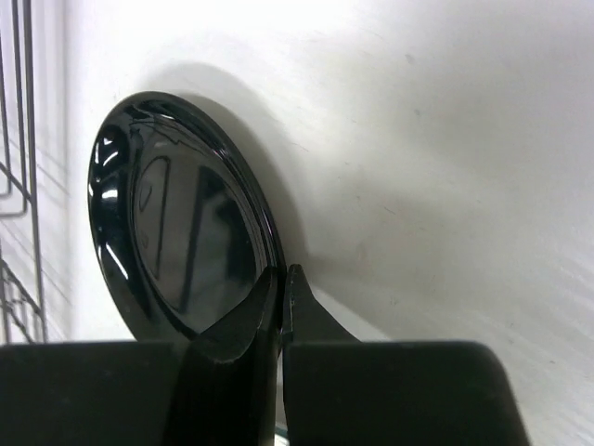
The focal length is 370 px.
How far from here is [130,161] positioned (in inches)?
7.59

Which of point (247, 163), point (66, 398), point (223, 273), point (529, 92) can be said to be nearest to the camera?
point (66, 398)

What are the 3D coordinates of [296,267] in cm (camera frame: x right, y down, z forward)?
(-0.1, 1.5, 13.6)

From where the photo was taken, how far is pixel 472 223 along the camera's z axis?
0.106 metres

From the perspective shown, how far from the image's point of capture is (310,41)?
124 mm

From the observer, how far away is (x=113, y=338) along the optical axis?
273 millimetres

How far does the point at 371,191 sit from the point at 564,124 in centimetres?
5.5

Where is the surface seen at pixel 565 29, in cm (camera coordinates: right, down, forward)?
(6.3, -4.6, 8.5)

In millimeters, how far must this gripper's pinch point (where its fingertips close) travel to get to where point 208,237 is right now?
45

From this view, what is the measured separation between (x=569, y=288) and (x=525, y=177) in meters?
0.032

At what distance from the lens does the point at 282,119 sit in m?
0.138

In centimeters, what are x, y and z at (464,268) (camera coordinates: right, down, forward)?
(5.0, 1.3, 11.1)

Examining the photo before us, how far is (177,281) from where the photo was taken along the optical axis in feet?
0.640

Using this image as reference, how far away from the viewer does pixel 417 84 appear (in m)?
0.107

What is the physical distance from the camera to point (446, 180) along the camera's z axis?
10.8 cm

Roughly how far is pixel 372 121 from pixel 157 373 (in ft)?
0.341

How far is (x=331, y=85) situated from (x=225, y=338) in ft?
0.290

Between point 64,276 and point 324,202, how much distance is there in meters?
0.268

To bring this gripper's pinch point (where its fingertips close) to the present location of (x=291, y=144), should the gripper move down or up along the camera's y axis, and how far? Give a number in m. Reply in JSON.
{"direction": "up", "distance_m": 0.050}

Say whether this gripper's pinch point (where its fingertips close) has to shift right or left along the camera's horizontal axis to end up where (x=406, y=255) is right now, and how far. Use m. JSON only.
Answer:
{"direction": "right", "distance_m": 0.041}

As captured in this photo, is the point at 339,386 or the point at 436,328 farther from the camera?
the point at 436,328

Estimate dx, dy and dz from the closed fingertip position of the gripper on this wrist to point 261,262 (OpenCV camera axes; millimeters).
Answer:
(-10, -4, 3)

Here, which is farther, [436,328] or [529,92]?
[436,328]

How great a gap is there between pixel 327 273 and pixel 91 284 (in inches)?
8.43

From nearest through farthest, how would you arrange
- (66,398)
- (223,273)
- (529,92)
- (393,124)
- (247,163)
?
1. (66,398)
2. (529,92)
3. (393,124)
4. (247,163)
5. (223,273)

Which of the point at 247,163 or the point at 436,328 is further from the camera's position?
the point at 247,163

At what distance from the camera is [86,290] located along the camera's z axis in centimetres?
28.1
